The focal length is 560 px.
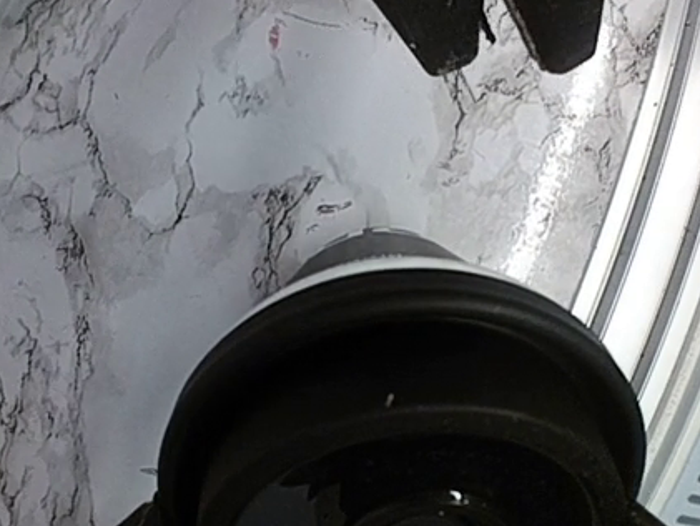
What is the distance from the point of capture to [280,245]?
0.207m

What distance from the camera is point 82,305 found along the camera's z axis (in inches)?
8.19

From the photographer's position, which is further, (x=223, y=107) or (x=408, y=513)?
(x=223, y=107)

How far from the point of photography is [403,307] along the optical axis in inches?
3.12

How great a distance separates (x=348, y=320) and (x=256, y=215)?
0.134 meters

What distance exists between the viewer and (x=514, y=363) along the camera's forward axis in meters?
0.077

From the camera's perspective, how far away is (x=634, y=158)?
20.6 centimetres

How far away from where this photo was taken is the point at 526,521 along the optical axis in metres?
0.078

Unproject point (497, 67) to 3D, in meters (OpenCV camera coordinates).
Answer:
(0.057, -0.076, 0.203)

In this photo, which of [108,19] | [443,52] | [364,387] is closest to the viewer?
[364,387]

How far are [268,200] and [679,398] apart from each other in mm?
193

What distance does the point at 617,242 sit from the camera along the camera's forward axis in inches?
8.21

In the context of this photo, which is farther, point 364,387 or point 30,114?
point 30,114

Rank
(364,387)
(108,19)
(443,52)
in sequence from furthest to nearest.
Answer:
(108,19) > (443,52) > (364,387)

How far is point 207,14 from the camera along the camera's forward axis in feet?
0.662

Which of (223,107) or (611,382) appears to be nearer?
(611,382)

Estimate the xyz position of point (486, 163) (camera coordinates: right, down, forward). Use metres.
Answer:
(0.051, -0.037, 0.205)

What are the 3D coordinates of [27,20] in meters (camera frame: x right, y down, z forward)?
(-0.142, -0.103, 0.201)

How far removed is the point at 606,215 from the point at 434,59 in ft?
0.428

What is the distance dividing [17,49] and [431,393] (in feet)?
0.754

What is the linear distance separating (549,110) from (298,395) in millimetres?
172

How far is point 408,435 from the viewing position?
0.231 feet

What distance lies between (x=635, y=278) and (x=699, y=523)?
0.132m
